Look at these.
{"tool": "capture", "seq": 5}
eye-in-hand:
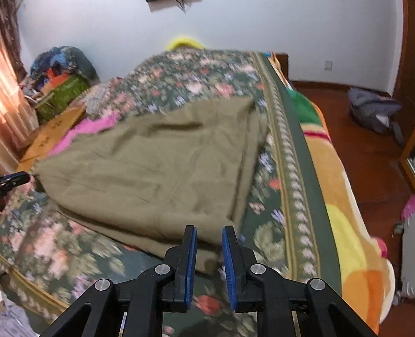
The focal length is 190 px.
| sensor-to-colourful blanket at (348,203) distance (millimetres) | 243 |
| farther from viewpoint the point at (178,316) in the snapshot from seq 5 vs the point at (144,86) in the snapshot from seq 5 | point at (144,86) in the snapshot from seq 5 |
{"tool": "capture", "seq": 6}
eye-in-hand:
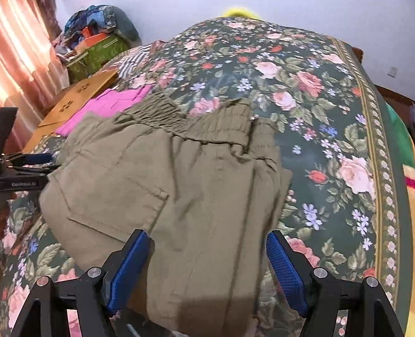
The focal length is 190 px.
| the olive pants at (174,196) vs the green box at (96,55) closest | olive pants |
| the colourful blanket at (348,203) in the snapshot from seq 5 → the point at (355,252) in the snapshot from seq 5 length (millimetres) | 94 |
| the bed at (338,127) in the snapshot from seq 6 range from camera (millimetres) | 222 |
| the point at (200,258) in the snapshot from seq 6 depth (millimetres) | 110 |
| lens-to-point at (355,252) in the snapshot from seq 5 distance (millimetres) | 172 |
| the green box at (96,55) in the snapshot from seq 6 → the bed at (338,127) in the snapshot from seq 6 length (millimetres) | 1641 |
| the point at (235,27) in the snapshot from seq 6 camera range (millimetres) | 515 |
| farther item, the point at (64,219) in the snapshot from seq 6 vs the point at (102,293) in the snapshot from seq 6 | point at (64,219) in the snapshot from seq 6 |
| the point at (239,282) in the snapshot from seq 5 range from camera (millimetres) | 69 |
